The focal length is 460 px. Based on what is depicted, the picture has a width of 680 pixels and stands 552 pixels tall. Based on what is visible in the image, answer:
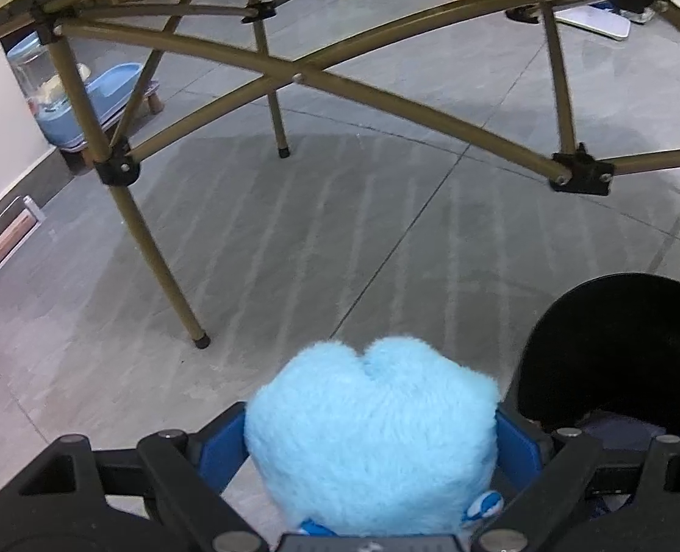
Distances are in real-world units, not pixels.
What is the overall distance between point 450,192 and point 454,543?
745 millimetres

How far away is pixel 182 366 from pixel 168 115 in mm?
749

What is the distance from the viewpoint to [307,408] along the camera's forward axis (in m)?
0.12

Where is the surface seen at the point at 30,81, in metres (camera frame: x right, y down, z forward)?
(-0.712, -0.449, 0.791)

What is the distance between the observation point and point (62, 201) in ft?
2.96

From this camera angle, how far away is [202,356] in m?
0.61

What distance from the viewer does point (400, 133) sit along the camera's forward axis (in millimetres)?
884

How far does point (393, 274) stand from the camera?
2.161ft

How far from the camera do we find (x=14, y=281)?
2.502 feet

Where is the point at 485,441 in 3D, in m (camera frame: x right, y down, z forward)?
(0.039, 0.044, 0.112)

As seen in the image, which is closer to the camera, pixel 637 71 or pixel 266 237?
pixel 266 237

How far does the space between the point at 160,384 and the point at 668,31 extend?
212.2cm

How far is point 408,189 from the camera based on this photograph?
2.533ft

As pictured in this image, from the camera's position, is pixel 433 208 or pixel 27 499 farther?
pixel 433 208

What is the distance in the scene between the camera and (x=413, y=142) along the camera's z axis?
0.86 meters

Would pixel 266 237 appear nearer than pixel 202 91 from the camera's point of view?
Yes

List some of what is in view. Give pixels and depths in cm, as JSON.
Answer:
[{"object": "fluffy light-blue plush toy", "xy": [375, 435], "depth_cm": 10.8}, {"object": "black trash bin", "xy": [649, 343], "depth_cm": 31.6}]

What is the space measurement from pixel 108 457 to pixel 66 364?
668 millimetres
